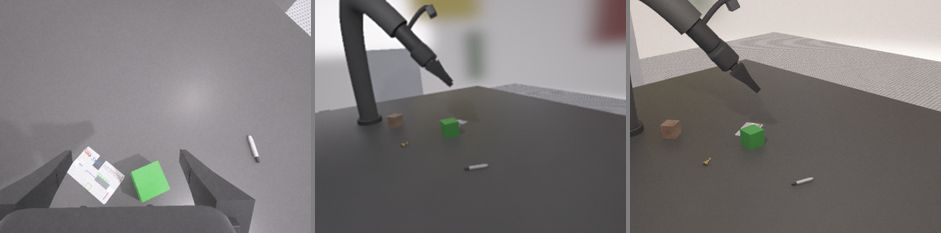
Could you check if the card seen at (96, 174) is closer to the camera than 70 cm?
Yep

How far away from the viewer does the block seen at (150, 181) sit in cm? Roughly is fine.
Around 28 cm

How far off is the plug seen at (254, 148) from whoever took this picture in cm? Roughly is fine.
Around 37 cm

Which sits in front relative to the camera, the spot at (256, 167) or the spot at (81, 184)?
The spot at (81, 184)

